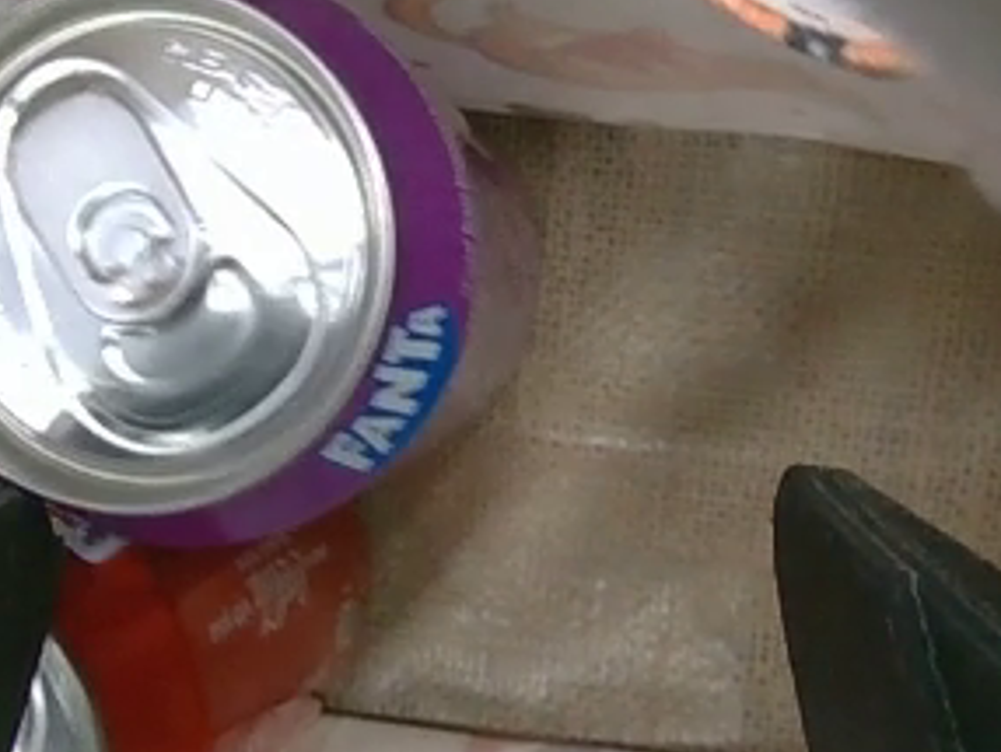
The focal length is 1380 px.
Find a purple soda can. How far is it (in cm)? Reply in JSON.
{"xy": [204, 264], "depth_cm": 14.1}
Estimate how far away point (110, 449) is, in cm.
14.6
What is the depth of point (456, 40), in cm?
18.9
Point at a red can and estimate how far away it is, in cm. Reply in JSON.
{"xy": [204, 648], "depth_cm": 17.1}
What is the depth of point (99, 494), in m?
0.147
